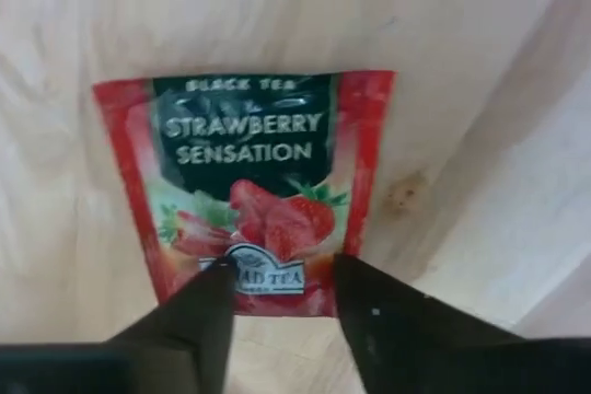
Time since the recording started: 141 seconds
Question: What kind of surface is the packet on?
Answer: It is on a pale surface that looks like light wood.

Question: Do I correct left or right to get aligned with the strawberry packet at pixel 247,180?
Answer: Left.

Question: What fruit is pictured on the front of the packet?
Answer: Strawberries

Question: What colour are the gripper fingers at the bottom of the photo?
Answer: Black

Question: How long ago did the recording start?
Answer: The recording started 141 seconds ago.

